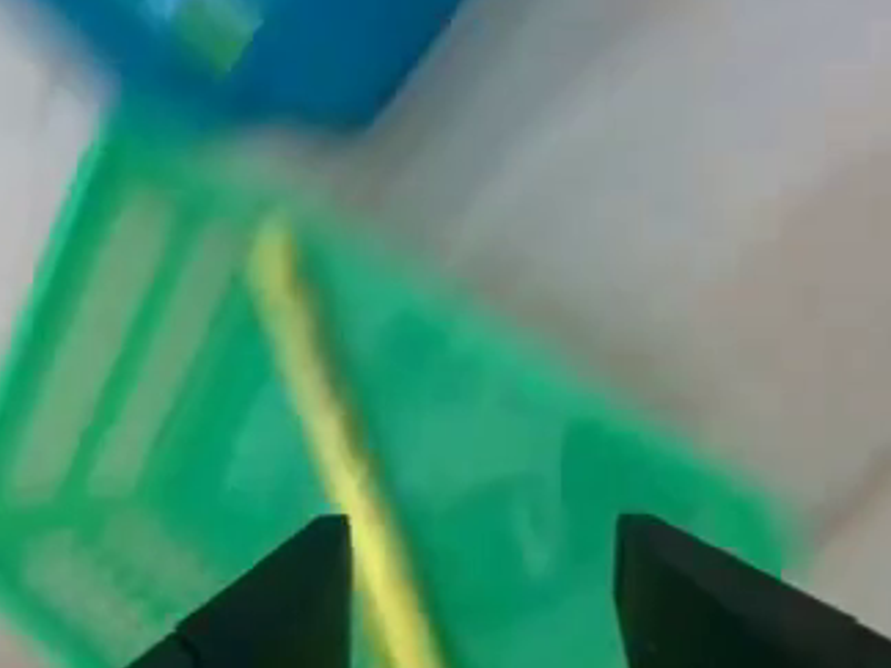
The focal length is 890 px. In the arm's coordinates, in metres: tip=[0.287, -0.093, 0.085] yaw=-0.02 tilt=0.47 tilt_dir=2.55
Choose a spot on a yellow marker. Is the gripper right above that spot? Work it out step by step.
Yellow marker: pixel (400, 630)
Going straight down, the gripper lands at: (610, 433)
Gap right in the picture ≈ -0.049 m
Gap up in the picture ≈ -0.051 m
Picture right, in the arm's axes = (cos(yaw), sin(yaw)) = (cos(-0.02), sin(-0.02)) = (1.000, -0.020)
Picture up, in the arm's axes = (-sin(yaw), cos(yaw)) = (0.020, 1.000)
Move = gap right · picture right + gap up · picture up = -0.049 · (1.000, -0.020) + (-0.051) · (0.020, 1.000) = (-0.050, -0.050) m
Target = tip + move = (0.287, -0.093) + (-0.050, -0.050) = (0.237, -0.143) m
Length of the move = √((-0.050)² + (-0.050)²) = 0.071 m
Lined up (within 0.02 m)? 0.071 ≥ 0.02, so no
